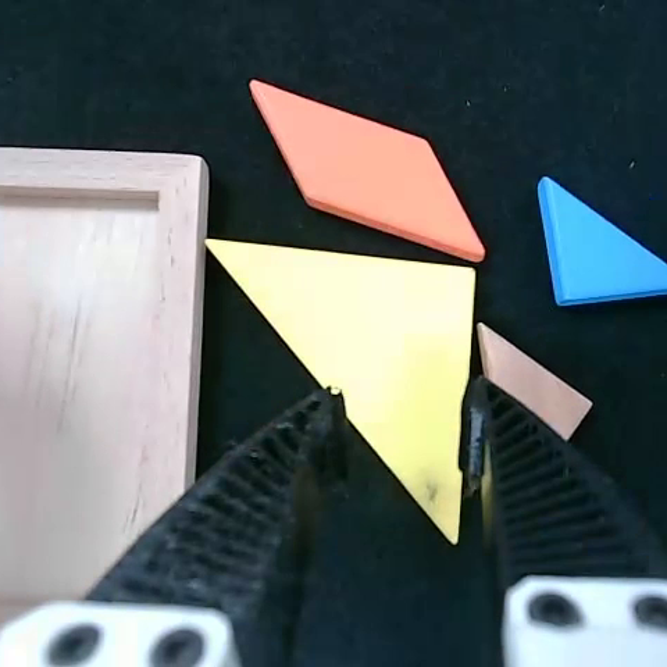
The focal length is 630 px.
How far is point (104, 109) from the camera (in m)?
0.171
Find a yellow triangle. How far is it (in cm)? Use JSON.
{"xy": [378, 334], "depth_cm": 15.9}
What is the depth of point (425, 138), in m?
0.175
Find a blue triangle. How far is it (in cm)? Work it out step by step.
Position in the image: (599, 252)
Endpoints: (562, 306), (619, 229)
Span in pixels = √((619 - 562)² + (306 - 229)²) = 96 px
Physical span ≈ 2.5 cm
Depth = focal length · physical span / span in pixels = 630 · 2.5 / 96 = 16.4 cm
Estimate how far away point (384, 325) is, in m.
0.160
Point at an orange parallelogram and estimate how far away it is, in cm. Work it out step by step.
Position in the image: (368, 167)
Endpoints: (349, 219), (383, 124)
Span in pixels = √((383 - 349)² + (219 - 124)²) = 101 px
Physical span ≈ 2.8 cm
Depth = focal length · physical span / span in pixels = 630 · 2.8 / 101 = 17.5 cm
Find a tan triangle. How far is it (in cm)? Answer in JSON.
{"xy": [532, 380], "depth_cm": 16.0}
